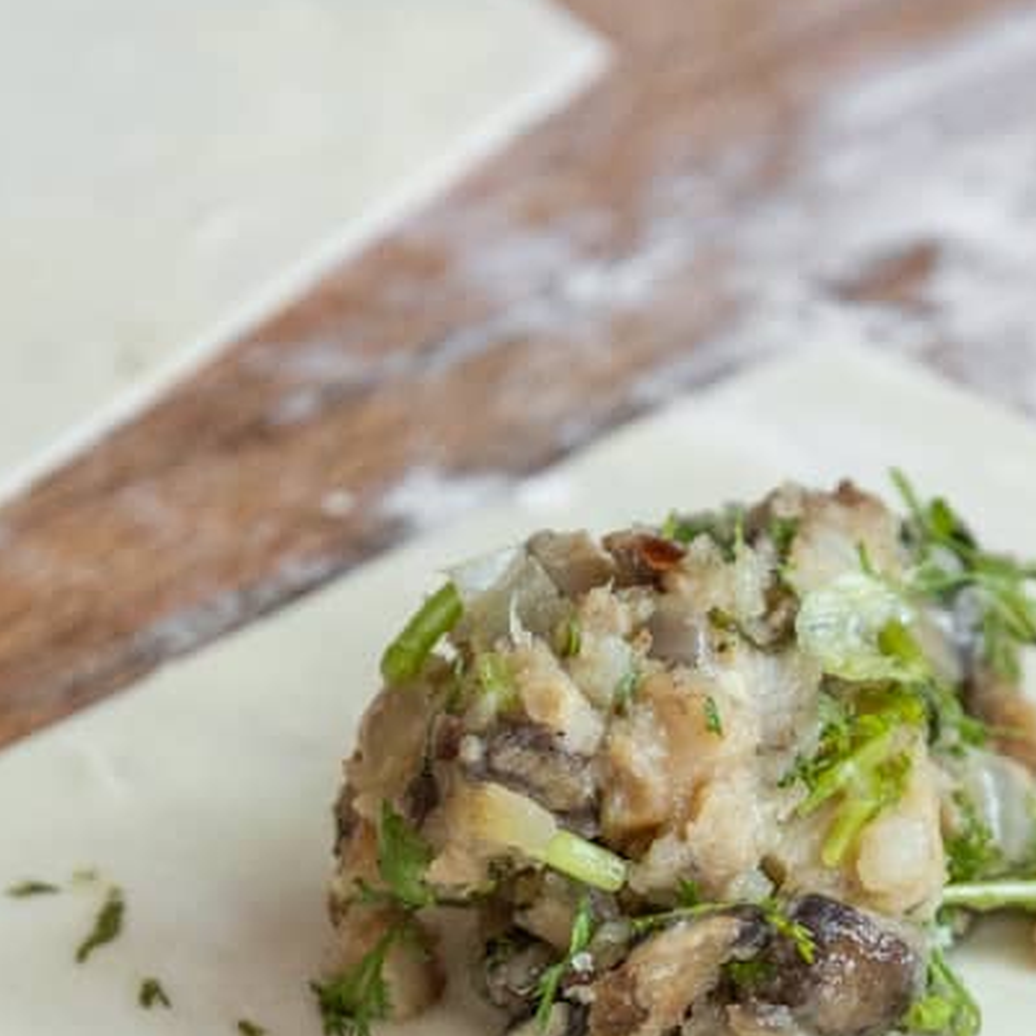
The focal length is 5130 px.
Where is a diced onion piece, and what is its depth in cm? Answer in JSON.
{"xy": [534, 835], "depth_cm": 29.1}
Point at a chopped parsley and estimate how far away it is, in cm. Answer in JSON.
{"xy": [977, 584], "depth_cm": 31.3}
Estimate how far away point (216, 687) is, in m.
0.335
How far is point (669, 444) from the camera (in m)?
0.361
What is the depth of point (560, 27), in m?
0.415
